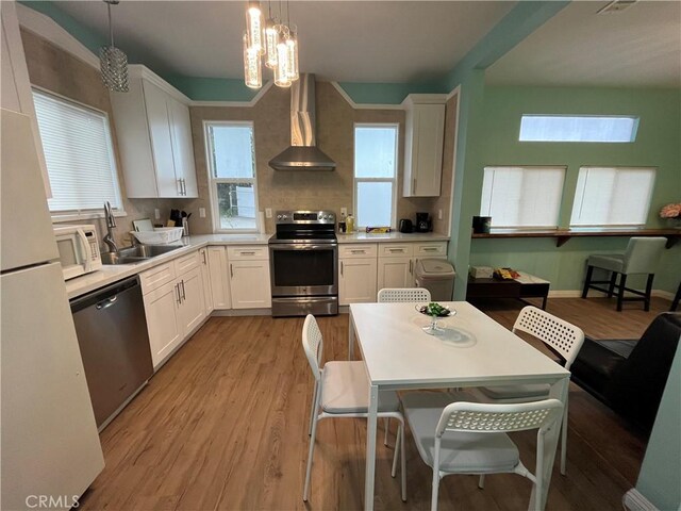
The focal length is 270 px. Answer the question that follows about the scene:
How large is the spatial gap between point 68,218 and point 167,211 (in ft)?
4.57

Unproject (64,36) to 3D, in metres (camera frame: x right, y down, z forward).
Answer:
(-2.10, -1.66, 2.07)

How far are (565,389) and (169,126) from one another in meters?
3.76

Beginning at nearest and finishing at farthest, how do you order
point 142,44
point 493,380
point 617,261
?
point 493,380 < point 142,44 < point 617,261

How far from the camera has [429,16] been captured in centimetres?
217

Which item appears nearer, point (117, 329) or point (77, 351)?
point (77, 351)

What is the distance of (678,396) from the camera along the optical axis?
1.06m

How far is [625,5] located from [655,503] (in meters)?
3.01

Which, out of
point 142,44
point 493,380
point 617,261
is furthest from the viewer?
point 617,261

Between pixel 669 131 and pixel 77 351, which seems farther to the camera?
pixel 669 131

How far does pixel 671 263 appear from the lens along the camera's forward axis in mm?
3811

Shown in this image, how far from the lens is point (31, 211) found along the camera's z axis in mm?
1022

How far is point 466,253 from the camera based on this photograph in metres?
3.06

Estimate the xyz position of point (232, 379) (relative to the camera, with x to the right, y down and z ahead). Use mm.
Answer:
(-853, 979, 2146)

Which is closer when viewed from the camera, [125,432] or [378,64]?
[125,432]

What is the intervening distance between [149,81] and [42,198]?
7.02 feet

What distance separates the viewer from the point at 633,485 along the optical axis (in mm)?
1351

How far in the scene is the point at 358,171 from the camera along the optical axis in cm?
366

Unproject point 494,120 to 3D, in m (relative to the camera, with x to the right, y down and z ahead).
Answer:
(1.97, -1.73, 3.49)

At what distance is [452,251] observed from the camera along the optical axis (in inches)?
124

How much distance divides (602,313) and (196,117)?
18.1 ft

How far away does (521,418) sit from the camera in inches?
34.2

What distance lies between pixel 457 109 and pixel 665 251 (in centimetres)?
373
